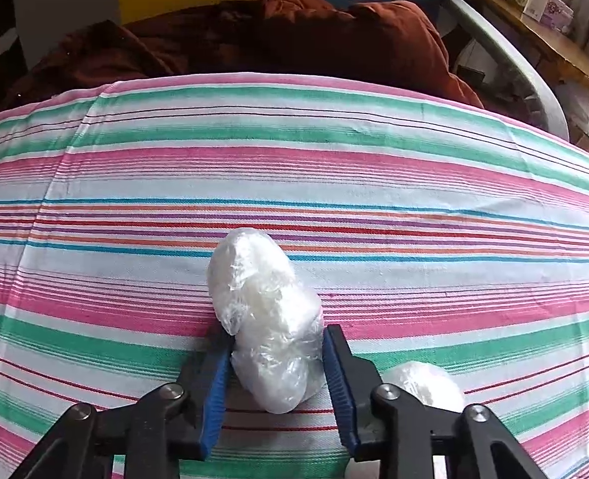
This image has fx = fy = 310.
The distance from the camera to pixel (488, 122) comes out to 22.2 cm.
As the crow flies, pixel (103, 458) to pixel (488, 122) is 32.2 cm.
Of pixel (103, 458) and pixel (415, 376), the one with the larger depth is pixel (415, 376).
The vector from pixel (178, 217) to pixel (146, 174) has a length of 3.9 cm.
